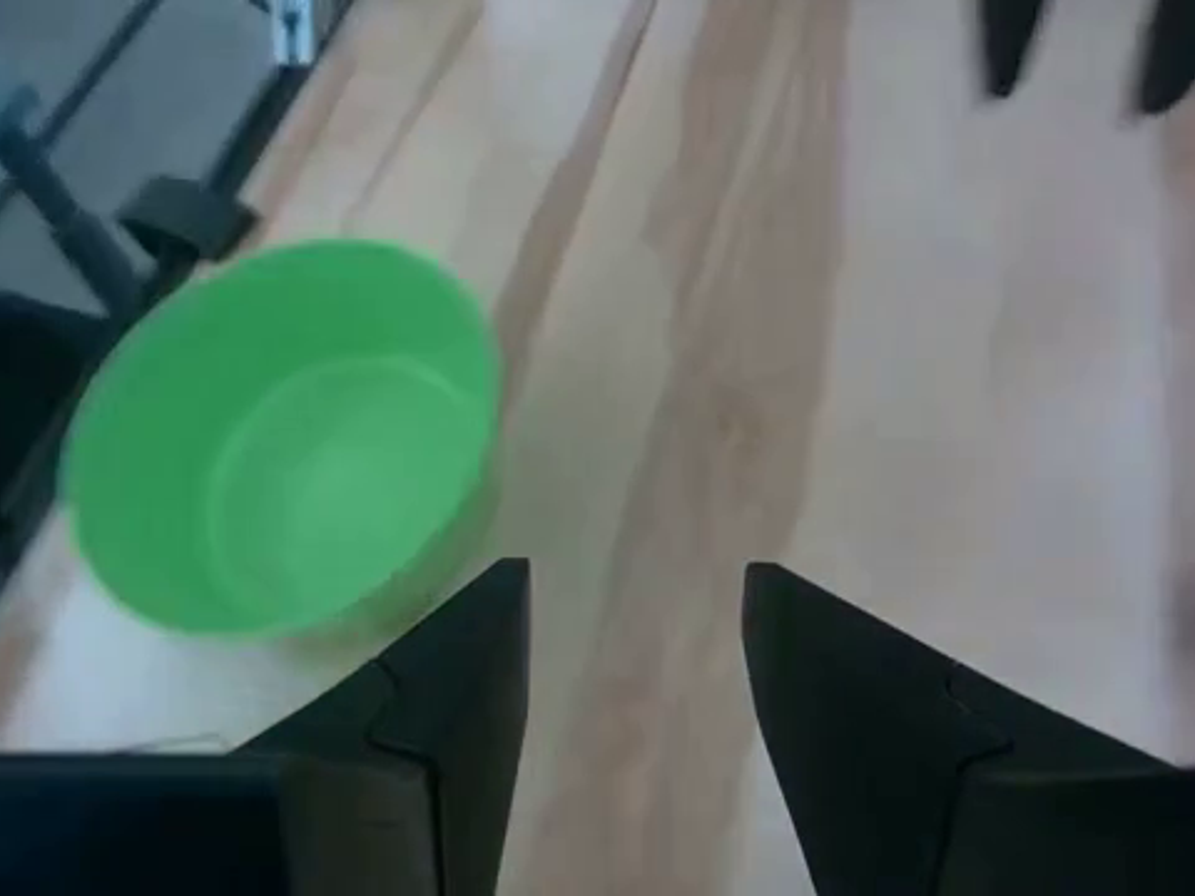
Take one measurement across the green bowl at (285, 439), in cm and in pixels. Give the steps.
True span ≈ 11.6 cm
Edge pixels: (107, 592), (457, 282)
Apparent span = √((457 - 107)² + (592 - 282)²) = 468 px
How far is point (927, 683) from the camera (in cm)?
7.1
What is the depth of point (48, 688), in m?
0.23
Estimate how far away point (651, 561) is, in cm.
21.8
